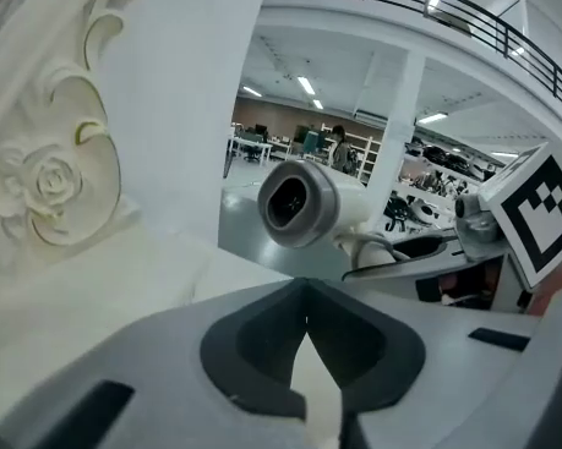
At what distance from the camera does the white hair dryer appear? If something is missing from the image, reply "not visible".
Approximately 0.12 m.
